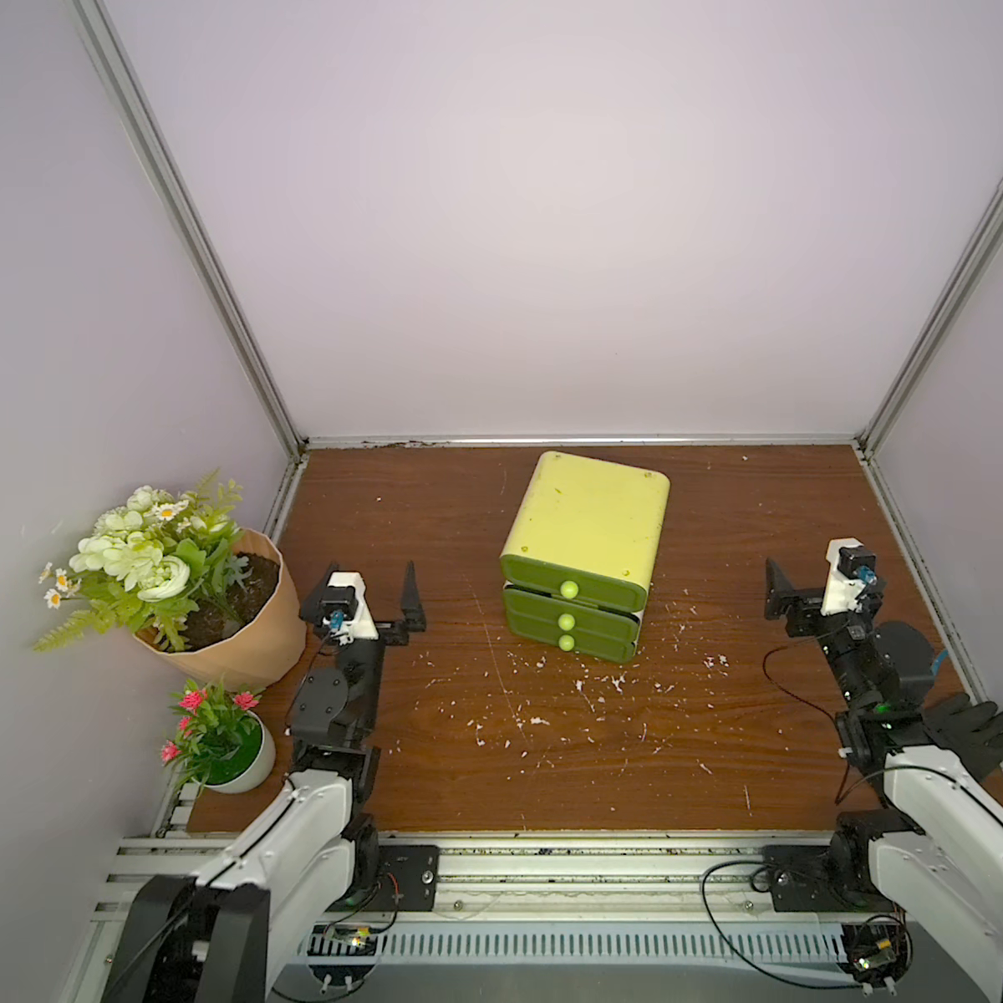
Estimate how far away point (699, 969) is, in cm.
69.3
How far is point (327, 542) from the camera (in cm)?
111.2
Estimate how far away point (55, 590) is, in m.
0.634
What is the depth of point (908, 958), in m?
0.698
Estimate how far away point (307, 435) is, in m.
1.285
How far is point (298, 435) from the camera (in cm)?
126.6
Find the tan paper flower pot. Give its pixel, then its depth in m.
(246, 637), 0.777 m
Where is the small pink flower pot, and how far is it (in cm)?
(224, 740), 78.4 cm
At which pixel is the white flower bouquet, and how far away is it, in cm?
(168, 560), 69.0 cm
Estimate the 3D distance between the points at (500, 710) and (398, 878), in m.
0.240
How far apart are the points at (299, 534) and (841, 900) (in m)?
1.000
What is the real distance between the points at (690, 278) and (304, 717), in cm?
82.5
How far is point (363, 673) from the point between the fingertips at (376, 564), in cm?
14.3
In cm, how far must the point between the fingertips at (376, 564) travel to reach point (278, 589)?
15.2
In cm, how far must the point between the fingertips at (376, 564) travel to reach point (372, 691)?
16.1
